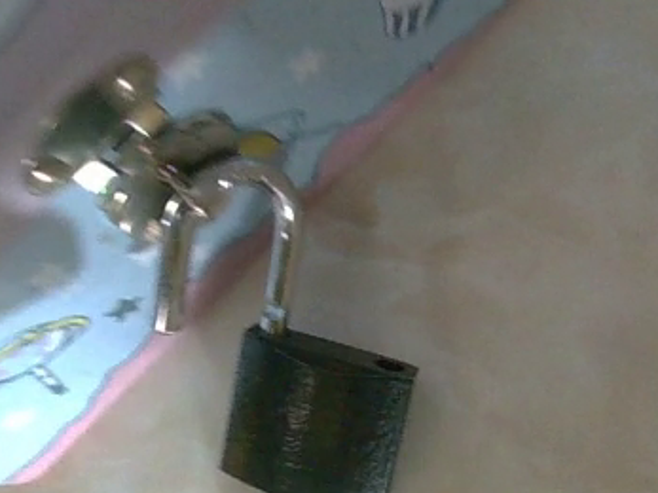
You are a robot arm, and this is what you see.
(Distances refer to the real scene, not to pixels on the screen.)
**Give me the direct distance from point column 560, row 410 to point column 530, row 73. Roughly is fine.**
7 cm.

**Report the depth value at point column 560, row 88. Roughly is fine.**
15 cm.

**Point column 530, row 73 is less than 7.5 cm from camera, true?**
No.

